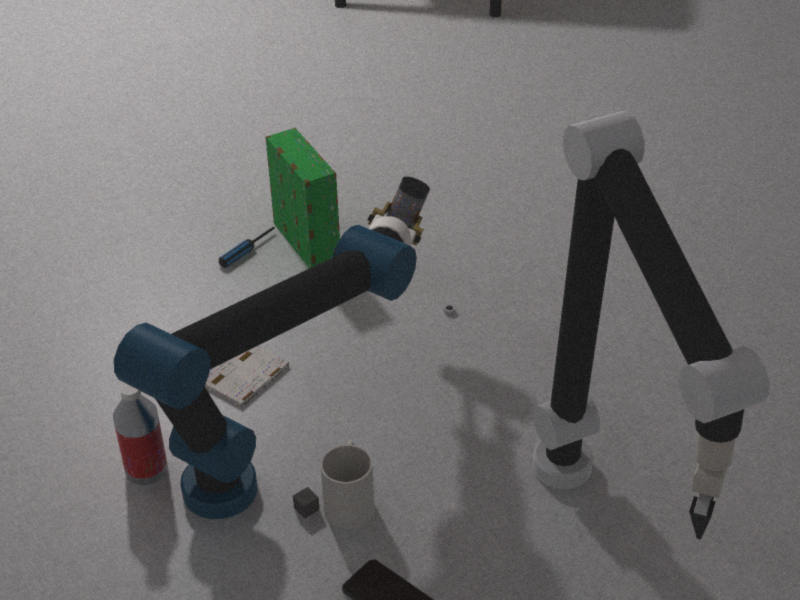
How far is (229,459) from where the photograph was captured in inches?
78.34

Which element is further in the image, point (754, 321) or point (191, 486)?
point (754, 321)

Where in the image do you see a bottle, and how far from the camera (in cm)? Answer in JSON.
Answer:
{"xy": [409, 200], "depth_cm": 224.4}

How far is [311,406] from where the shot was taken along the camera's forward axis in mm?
2239

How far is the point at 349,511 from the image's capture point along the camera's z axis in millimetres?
2013

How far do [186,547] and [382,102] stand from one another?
49.72 inches

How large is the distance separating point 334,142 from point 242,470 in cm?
99.7

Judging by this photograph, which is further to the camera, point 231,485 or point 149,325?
point 231,485

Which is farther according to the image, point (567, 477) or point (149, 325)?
point (567, 477)

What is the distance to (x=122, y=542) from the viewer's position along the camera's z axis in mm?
2027

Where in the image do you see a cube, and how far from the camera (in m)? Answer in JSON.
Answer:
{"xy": [306, 502], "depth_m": 2.043}

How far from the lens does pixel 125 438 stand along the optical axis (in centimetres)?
204.7

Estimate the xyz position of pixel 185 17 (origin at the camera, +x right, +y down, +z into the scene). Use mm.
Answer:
(-520, -685, 3250)

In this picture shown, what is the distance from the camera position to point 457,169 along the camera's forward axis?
275.0 cm

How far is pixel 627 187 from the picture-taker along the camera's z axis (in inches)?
64.74

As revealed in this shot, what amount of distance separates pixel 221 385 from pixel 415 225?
42.6cm

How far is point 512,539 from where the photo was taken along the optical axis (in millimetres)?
2019

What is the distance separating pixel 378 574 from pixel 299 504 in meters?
0.173

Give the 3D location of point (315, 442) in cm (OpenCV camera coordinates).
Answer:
(-13.7, 23.1, 217.7)
